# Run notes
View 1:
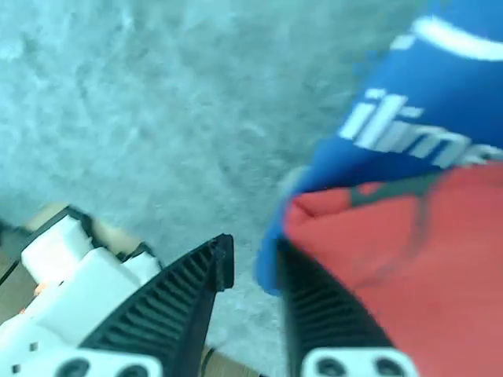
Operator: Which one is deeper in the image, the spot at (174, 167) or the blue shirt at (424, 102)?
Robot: The spot at (174, 167).
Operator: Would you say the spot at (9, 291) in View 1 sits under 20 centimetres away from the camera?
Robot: Nope.
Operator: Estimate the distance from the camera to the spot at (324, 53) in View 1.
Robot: Approximately 13.1 centimetres.
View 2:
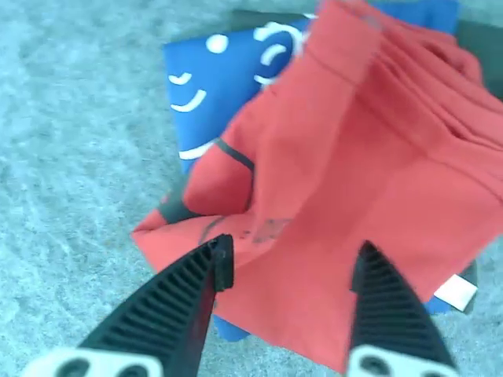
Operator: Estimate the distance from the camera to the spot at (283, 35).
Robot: Approximately 16.2 centimetres.
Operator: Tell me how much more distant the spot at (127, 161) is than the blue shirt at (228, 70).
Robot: Approximately 4.3 centimetres.
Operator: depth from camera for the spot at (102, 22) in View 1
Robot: Approximately 14.7 centimetres.
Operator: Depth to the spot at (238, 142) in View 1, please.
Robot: Approximately 16.4 centimetres.
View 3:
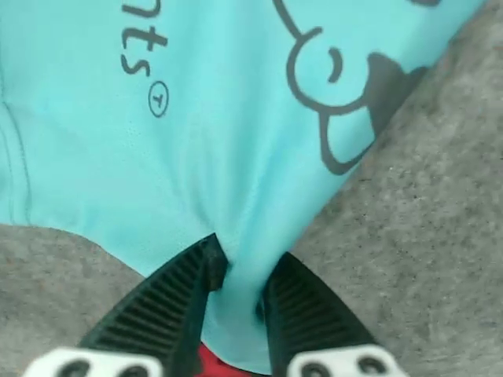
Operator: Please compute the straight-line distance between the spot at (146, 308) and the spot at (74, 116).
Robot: Approximately 10.1 centimetres.
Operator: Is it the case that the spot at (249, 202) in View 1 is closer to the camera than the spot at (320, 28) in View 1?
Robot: Nope.
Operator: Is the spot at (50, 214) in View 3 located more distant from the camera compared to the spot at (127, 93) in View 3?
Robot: Yep.
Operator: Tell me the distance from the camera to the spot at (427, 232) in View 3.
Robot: Approximately 17.0 centimetres.
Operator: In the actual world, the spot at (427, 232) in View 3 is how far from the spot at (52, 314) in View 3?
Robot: Approximately 22.0 centimetres.
